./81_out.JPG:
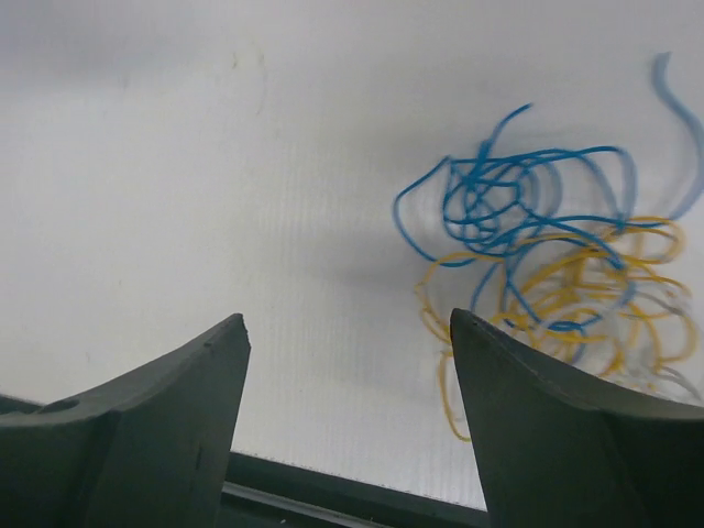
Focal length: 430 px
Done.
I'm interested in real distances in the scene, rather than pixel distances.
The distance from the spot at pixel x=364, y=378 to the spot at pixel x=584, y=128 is 6.6 in.
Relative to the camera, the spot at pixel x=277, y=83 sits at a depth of 9.3 in.
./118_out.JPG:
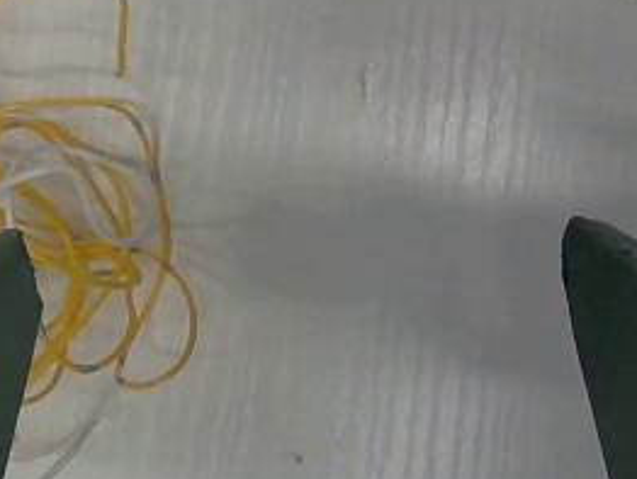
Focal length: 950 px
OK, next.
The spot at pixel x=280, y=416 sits 8.5 in from the camera.
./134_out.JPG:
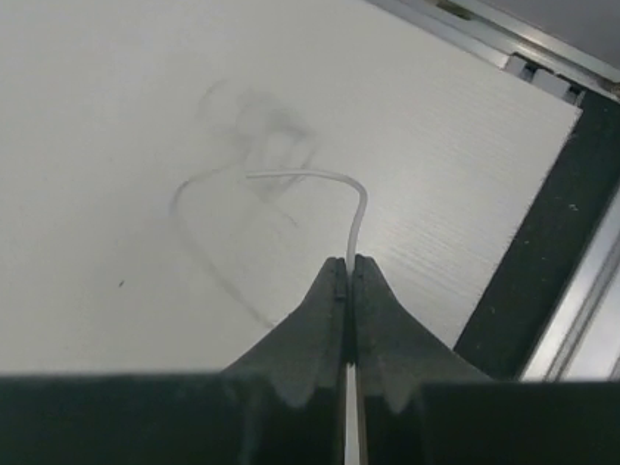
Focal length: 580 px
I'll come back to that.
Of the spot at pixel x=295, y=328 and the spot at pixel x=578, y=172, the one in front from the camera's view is the spot at pixel x=295, y=328.
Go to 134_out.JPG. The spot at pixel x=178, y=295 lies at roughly 13.1 in from the camera.
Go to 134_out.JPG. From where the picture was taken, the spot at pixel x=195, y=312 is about 13.0 in away.
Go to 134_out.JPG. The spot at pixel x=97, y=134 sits 13.9 in from the camera.
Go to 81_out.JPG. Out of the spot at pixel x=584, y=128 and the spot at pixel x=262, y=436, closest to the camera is the spot at pixel x=584, y=128.
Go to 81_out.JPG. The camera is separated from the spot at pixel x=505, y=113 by 8.1 in.
